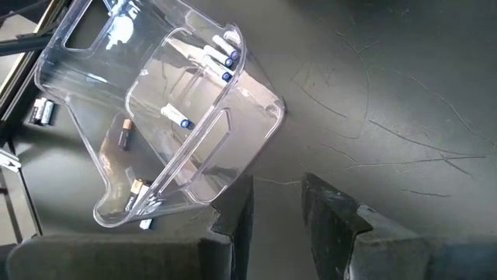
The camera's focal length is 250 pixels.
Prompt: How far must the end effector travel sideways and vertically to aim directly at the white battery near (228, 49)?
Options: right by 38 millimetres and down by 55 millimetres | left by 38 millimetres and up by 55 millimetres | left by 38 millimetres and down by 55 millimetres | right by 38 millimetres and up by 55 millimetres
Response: left by 38 millimetres and up by 55 millimetres

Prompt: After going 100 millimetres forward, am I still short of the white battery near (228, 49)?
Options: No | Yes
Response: Yes

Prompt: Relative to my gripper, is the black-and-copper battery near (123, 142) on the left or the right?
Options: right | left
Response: left

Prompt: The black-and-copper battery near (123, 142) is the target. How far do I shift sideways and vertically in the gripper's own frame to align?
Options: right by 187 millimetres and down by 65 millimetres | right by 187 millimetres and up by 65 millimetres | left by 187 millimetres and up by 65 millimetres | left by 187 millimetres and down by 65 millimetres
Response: left by 187 millimetres and down by 65 millimetres

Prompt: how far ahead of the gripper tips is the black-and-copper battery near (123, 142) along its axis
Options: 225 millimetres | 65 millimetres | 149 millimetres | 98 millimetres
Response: 225 millimetres

